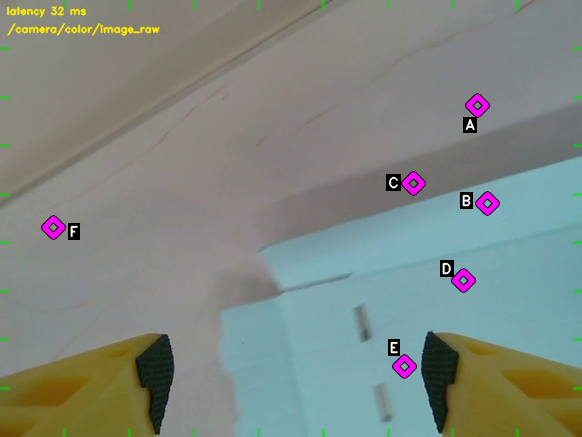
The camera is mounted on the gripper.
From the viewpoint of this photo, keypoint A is 21 centimeters away.
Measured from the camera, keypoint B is 20 centimeters away.
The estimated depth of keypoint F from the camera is 33 centimeters.
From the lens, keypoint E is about 20 centimeters away.
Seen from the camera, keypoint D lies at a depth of 20 centimeters.
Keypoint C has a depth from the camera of 21 centimeters.
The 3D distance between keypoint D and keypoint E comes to 6 centimeters.
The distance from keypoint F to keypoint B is 35 centimeters.
